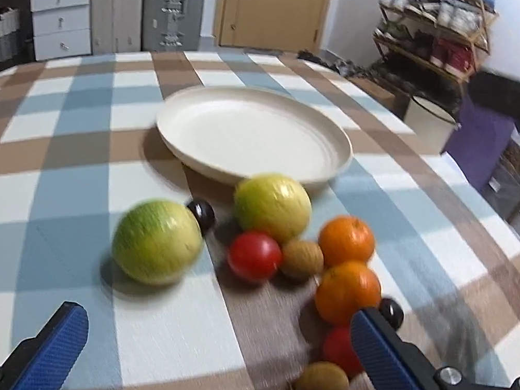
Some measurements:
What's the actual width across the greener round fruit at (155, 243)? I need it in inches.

1.8 in

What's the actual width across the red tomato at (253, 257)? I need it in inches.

1.2 in

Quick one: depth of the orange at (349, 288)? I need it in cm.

16.2 cm

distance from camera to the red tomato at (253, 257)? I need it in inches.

7.3 in

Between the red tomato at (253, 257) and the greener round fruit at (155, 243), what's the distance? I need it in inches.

2.3 in

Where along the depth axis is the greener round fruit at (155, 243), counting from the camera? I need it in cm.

16.2 cm

